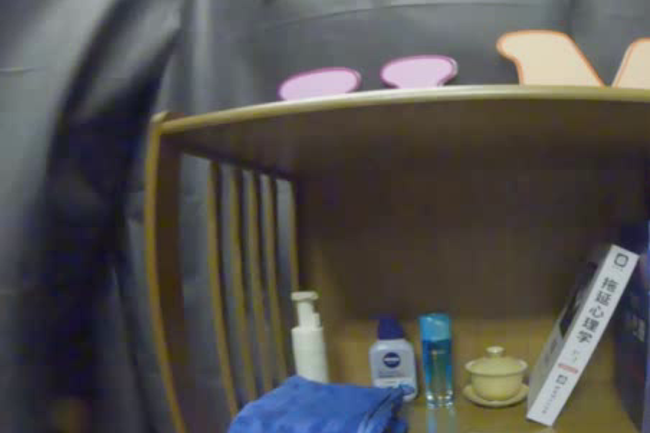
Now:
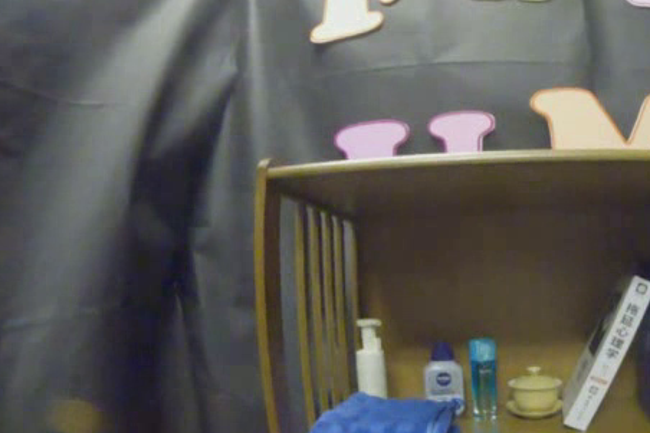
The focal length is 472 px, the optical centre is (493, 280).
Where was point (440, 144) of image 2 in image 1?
[392, 89]
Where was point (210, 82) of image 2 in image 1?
[149, 40]
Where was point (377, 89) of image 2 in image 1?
[327, 36]
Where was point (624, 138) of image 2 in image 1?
[605, 83]
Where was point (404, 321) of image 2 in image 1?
[349, 294]
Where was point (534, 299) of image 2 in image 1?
[496, 270]
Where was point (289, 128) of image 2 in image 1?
[233, 83]
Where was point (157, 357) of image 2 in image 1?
[93, 338]
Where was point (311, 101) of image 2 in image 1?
[256, 53]
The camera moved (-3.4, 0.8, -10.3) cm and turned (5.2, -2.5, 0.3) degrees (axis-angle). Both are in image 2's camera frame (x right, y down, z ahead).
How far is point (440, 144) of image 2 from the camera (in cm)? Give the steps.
Match in image 1: (392, 89)
Lens distortion: too large to triangulate
Depth ≈ 84.4 cm
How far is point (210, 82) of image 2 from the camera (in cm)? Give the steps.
Match in image 1: (149, 40)
Lens distortion: too large to triangulate
Depth ≈ 76.1 cm
